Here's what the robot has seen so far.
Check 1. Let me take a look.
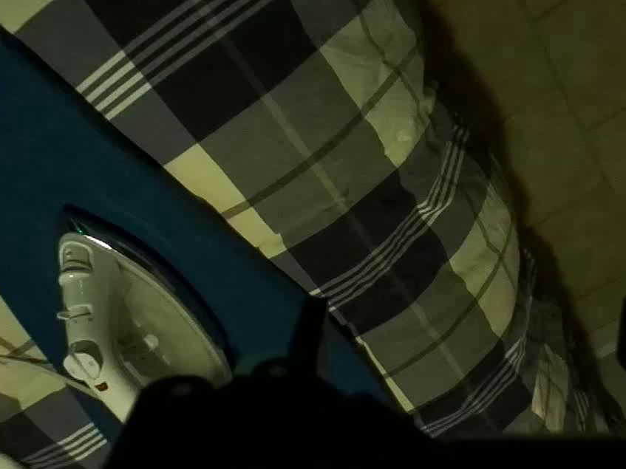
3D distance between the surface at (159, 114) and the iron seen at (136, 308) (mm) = 190
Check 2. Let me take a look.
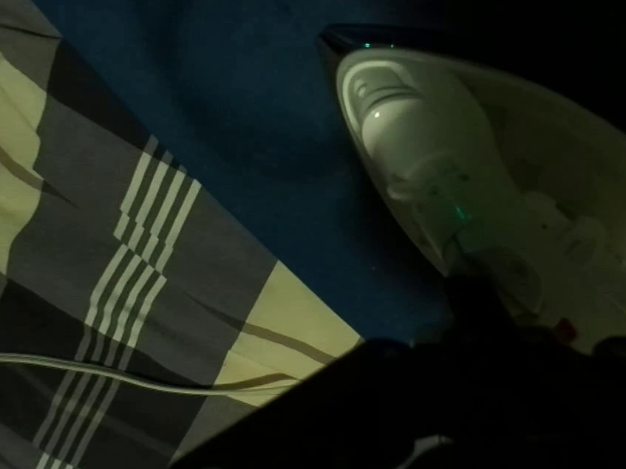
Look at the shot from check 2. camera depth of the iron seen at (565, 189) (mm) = 225
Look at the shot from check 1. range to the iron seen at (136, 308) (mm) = 558
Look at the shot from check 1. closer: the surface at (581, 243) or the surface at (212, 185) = surface at (212, 185)
